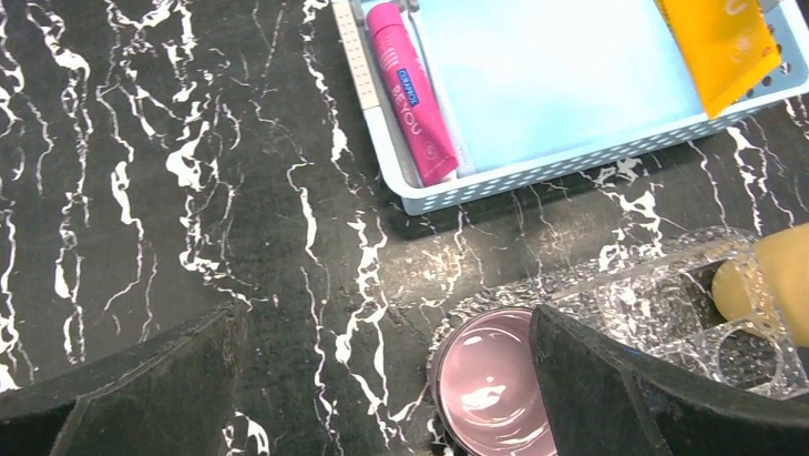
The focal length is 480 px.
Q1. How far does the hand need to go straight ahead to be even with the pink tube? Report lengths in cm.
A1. 25.9

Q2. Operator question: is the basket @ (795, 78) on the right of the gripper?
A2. Yes

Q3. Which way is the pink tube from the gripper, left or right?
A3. right

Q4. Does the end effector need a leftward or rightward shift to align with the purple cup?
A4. right

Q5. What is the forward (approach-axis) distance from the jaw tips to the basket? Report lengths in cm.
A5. 21.3

